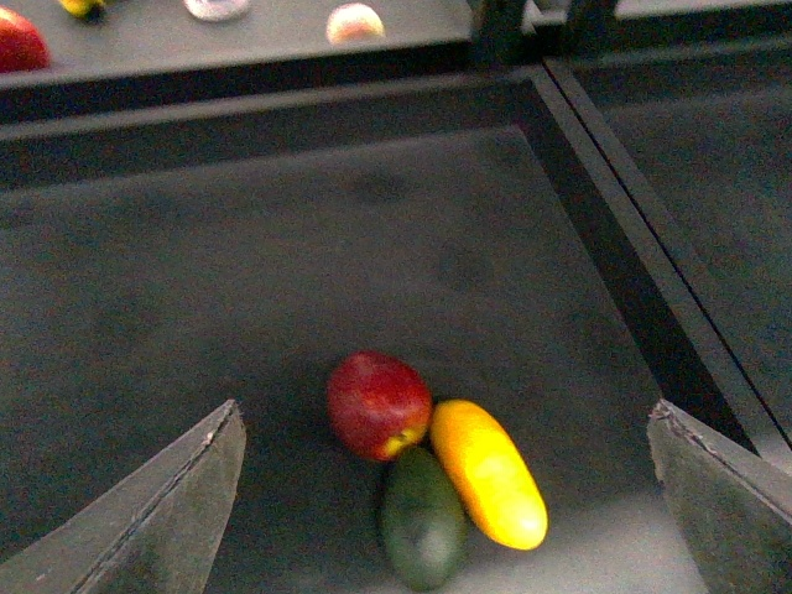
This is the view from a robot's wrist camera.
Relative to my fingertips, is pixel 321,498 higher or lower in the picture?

lower

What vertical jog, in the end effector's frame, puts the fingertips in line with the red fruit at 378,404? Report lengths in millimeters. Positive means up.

-181

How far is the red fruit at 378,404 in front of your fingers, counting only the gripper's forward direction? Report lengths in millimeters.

206

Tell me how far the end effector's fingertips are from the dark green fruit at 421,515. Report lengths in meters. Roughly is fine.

0.27

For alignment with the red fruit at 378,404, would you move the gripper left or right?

left

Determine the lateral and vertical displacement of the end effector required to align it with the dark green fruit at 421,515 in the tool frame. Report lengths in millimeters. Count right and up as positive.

9, -225

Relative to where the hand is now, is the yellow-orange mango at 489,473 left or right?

right

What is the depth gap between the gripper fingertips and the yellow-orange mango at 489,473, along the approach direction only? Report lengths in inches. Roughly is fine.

7

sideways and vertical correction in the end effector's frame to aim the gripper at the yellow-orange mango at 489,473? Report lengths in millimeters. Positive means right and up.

58, -211

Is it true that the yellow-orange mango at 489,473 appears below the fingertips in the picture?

yes

